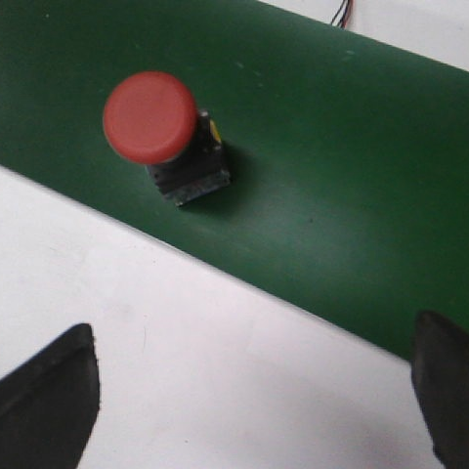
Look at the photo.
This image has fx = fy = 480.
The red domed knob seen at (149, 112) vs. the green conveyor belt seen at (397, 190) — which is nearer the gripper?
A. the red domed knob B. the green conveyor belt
A

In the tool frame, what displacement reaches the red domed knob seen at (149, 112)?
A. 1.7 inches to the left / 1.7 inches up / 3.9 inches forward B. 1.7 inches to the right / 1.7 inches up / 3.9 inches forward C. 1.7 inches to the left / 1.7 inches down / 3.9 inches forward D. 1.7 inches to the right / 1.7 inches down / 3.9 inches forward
A

